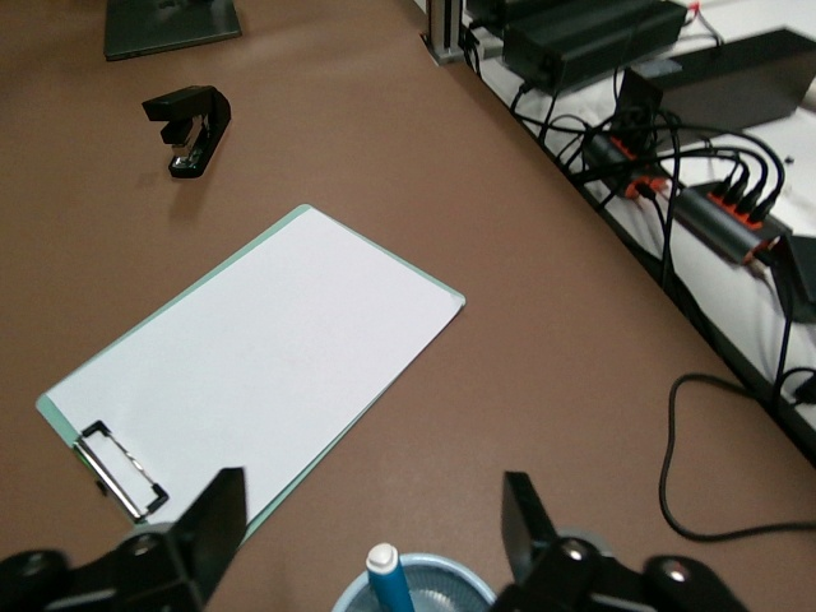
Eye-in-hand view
Question: How much farther forward along the approach axis is the blue marker at pixel x=386, y=575 than the fingertips? Tell me briefly.
Answer: 4.7 cm along the approach axis.

Question: Gripper needs to face the blue marker at pixel x=386, y=575. What's the shift across and up/down? Tell me briefly.
Answer: 0.1 cm right and 6.5 cm down in the tool frame.

